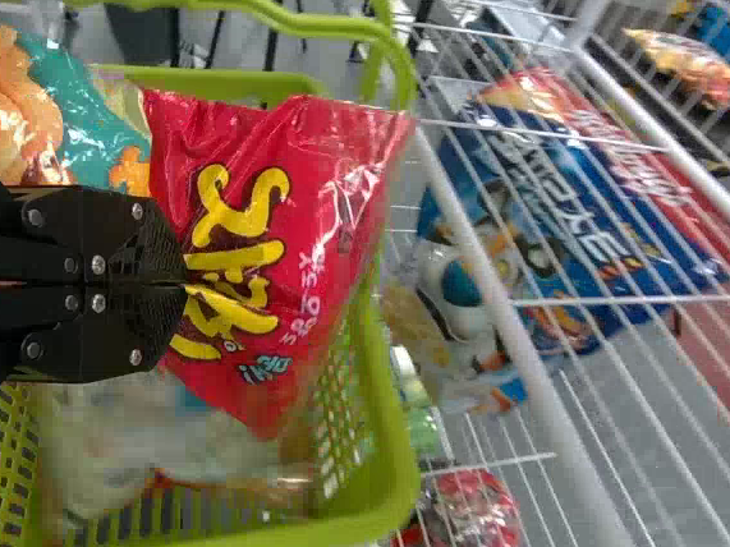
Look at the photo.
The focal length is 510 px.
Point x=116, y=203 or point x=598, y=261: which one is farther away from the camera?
point x=598, y=261
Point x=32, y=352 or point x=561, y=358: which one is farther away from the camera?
point x=561, y=358
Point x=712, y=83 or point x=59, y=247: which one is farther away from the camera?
point x=712, y=83
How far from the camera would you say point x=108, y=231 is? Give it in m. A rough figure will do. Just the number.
0.12
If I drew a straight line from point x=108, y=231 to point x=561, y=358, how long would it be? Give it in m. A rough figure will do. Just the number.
0.40
